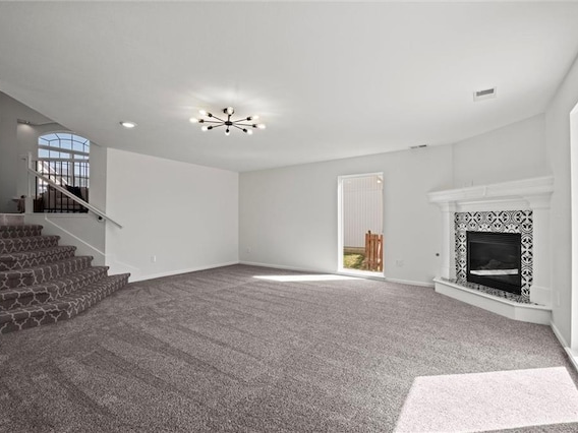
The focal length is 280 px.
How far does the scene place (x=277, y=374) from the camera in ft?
7.16

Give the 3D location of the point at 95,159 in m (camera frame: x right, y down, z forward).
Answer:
(-3.60, -1.07, 5.01)

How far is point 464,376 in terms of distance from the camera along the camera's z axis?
223 centimetres

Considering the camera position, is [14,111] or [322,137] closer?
[322,137]

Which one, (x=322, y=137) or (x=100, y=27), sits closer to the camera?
(x=100, y=27)

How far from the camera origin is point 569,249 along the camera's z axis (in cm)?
271

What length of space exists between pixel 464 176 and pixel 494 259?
143 cm

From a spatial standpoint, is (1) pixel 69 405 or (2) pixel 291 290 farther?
(2) pixel 291 290

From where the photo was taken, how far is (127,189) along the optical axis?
5.23 m

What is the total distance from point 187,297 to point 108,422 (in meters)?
2.72

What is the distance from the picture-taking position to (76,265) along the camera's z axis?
14.4ft

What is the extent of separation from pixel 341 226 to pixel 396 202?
1257mm

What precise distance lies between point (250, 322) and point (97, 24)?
3046mm

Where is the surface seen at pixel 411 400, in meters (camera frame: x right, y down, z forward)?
(0.82, 1.24, 1.90)

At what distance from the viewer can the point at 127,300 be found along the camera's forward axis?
160 inches

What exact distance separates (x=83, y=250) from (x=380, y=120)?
17.8 ft

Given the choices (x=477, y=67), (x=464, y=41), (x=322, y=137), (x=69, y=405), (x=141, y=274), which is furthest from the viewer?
(x=141, y=274)

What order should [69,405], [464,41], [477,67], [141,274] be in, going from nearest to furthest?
[69,405]
[464,41]
[477,67]
[141,274]

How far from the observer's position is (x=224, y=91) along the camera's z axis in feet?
9.44

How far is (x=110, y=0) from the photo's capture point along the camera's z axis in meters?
1.62

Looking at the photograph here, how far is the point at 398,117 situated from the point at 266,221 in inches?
172

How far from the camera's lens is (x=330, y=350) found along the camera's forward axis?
2620 mm

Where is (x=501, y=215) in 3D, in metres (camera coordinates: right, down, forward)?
(3.07, -0.01, 4.18)
